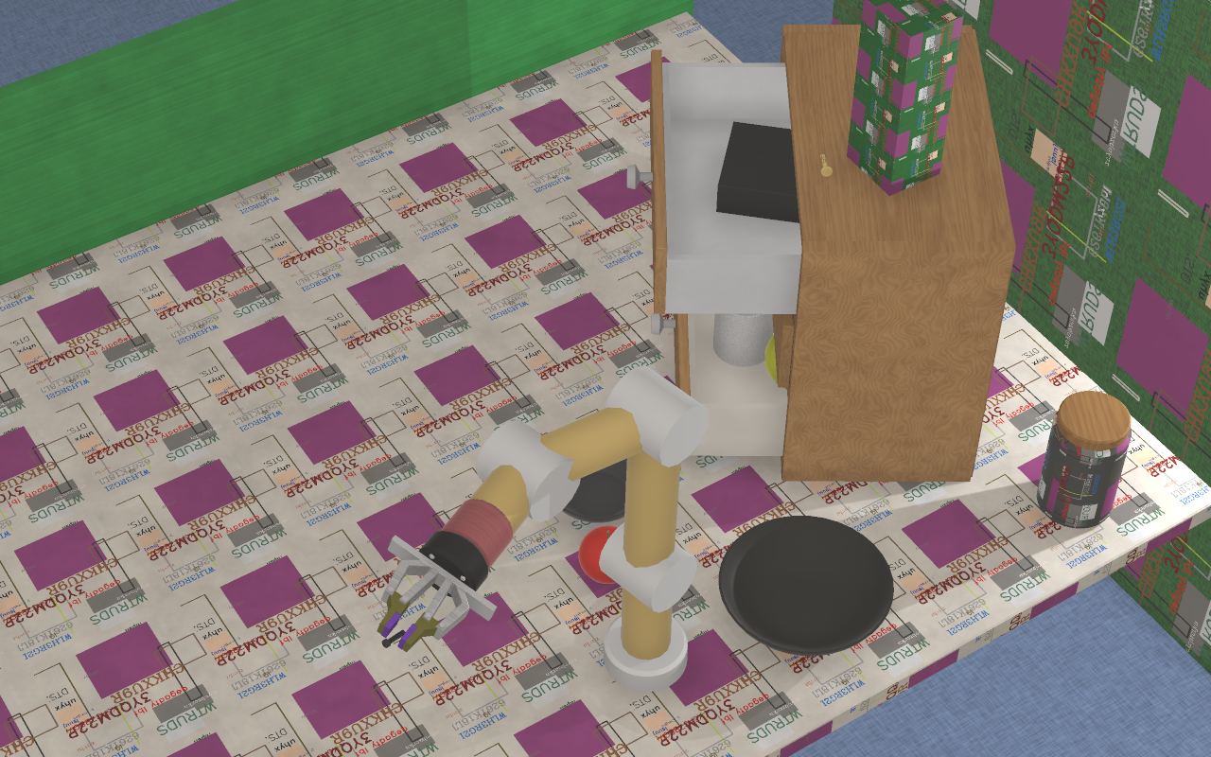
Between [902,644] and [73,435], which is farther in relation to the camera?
[73,435]

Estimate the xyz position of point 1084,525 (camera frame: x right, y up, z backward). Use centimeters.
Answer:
(53.3, -16.4, -244.0)

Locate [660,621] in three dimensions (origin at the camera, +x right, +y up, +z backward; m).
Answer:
(0.057, -0.248, -2.240)

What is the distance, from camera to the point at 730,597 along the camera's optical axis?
2.347 metres

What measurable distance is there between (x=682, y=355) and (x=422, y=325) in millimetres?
365

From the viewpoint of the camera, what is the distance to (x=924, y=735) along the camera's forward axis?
10.122 ft

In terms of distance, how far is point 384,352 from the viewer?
2.636m

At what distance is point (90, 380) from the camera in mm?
2602

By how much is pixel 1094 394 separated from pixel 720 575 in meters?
0.457

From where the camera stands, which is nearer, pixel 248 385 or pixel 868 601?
pixel 868 601

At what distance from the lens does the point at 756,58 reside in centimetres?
413.4

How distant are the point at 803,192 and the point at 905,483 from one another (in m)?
0.394

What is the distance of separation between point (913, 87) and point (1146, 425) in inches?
40.26

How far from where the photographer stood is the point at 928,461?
8.113 feet

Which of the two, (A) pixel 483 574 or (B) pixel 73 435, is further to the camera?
(B) pixel 73 435

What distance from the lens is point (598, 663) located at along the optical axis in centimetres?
232.1

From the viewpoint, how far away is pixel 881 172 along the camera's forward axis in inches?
90.22

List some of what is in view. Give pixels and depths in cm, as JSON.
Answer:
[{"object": "box", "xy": [903, 90], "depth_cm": 219.4}, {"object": "jar", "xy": [1084, 459], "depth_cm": 236.2}]
